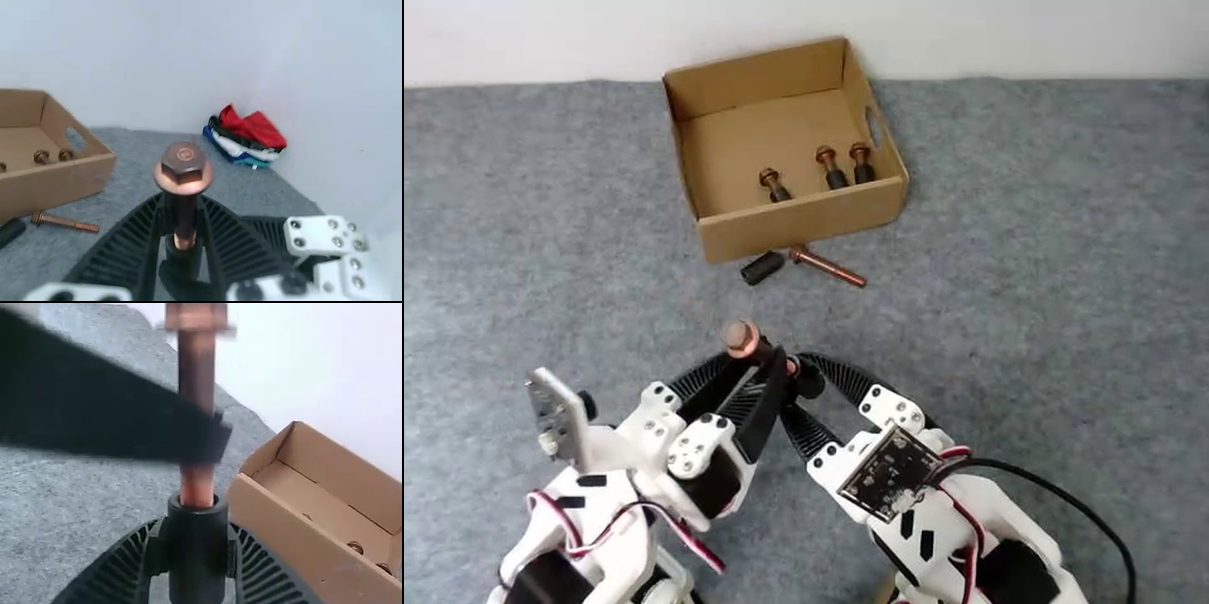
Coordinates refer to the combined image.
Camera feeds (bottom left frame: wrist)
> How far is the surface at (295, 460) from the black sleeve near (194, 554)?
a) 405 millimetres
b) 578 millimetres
a) 405 millimetres
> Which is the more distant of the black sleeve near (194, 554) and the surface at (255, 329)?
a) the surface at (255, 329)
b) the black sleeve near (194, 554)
a) the surface at (255, 329)
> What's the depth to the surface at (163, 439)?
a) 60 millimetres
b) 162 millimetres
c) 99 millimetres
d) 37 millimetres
c) 99 millimetres
